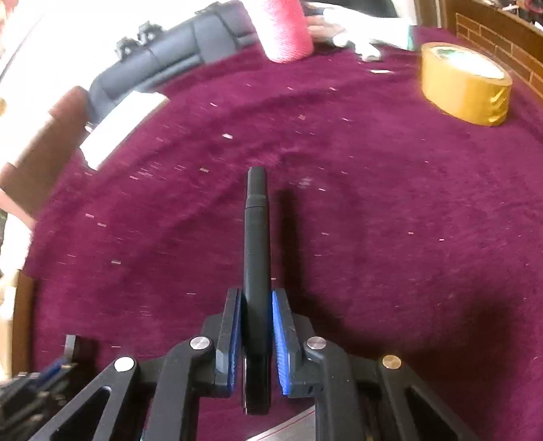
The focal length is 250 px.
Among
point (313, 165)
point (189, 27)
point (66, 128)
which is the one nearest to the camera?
point (313, 165)

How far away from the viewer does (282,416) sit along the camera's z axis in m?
0.102

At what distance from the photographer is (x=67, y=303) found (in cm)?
19.9

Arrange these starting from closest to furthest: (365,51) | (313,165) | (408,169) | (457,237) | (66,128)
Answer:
(457,237) < (408,169) < (313,165) < (365,51) < (66,128)

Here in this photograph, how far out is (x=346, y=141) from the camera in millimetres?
198

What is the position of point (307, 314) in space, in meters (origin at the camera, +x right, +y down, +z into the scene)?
(0.021, 0.053, 0.133)

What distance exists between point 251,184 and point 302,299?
7.7cm

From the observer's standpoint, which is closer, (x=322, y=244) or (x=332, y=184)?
(x=322, y=244)

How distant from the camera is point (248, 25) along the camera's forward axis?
937 mm

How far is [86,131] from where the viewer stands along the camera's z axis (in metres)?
1.234

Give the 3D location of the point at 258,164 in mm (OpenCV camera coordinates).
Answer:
(-11, -49, 213)

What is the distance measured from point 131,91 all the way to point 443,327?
61.17 inches

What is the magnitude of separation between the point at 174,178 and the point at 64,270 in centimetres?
19.8

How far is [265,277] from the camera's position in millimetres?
117

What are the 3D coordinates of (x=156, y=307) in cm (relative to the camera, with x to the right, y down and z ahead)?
(-8.7, 6.6, 16.4)

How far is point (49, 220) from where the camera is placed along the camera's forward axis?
31.9 cm

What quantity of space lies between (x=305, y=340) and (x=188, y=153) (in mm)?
242

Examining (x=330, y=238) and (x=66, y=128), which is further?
(x=66, y=128)

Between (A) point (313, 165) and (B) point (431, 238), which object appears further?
(A) point (313, 165)

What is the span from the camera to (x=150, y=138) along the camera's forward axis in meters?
0.325

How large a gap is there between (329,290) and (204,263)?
9.1cm

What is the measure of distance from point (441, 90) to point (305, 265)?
0.216 m

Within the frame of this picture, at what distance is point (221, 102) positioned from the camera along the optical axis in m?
0.308
